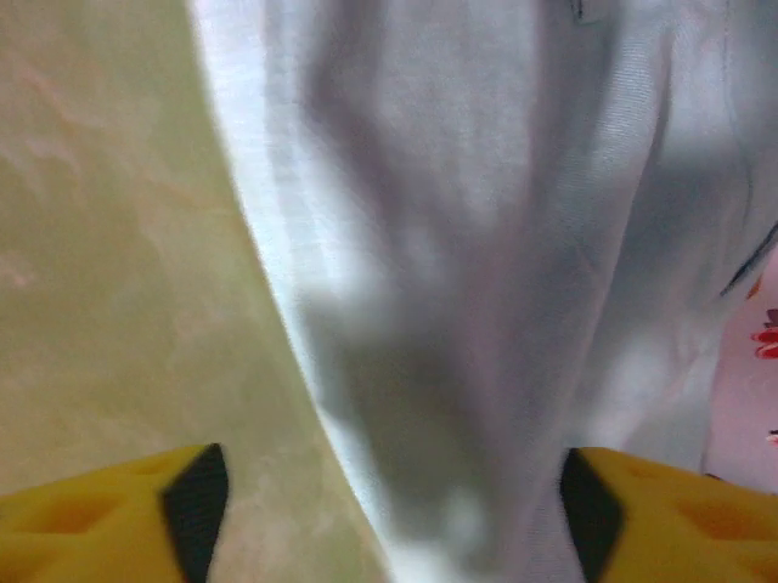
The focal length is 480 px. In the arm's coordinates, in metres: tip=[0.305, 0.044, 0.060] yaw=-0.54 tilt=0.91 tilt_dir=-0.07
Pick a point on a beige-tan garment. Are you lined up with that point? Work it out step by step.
Beige-tan garment: at (144, 346)
Where the gripper would land, going straight down: (261, 385)
Offset right in the picture: about -0.029 m
Offset up in the picture: about 0.015 m
Picture right, in the arm's axes = (cos(yaw), sin(yaw)) = (cos(-0.54), sin(-0.54)) = (0.858, -0.514)
Picture up, in the arm's axes = (-sin(yaw), cos(yaw)) = (0.514, 0.858)
Move = offset right * picture right + offset up * picture up = -0.029 * (0.858, -0.514) + 0.015 * (0.514, 0.858) = (-0.017, 0.028) m
Target = tip + move = (0.305, 0.044) + (-0.017, 0.028) = (0.288, 0.072) m
Distance to move = sqrt((-0.017)^2 + 0.028^2) = 0.033 m
Lined up (within 0.02 m)? 0.033 >= 0.02, so no
